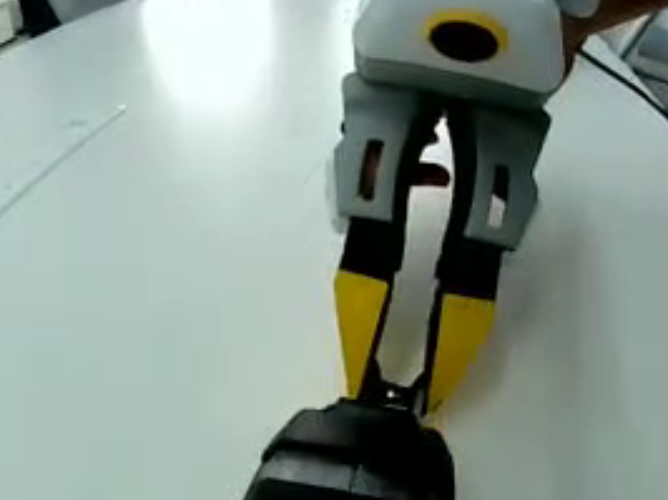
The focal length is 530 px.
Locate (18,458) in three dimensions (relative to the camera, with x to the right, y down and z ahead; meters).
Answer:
(-0.139, 0.082, 0.188)

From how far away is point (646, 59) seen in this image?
2.188m

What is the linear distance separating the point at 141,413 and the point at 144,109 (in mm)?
378

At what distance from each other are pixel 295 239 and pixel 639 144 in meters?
0.379

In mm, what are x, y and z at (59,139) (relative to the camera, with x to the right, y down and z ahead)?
(-260, -122, 460)

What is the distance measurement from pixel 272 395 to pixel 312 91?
37.3cm

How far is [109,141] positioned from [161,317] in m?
0.258

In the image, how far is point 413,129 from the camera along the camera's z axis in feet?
0.699

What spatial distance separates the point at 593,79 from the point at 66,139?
2.073ft

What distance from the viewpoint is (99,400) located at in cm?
21.4

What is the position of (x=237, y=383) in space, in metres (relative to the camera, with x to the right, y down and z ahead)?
(-0.042, 0.057, 0.223)

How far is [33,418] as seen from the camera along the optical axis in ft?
0.673

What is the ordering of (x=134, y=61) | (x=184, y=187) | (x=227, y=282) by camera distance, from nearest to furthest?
(x=227, y=282), (x=184, y=187), (x=134, y=61)

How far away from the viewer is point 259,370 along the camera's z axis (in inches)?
8.97

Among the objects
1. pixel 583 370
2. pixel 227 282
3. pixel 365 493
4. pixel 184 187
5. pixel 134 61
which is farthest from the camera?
pixel 134 61

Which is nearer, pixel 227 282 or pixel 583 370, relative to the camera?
pixel 583 370

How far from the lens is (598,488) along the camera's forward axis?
180 mm

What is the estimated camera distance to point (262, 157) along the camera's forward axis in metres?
0.394

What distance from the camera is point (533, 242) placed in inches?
12.30

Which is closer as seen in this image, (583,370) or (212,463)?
(212,463)

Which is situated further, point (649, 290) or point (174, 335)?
point (649, 290)

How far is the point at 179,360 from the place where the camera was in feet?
0.764

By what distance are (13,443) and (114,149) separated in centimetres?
29.1
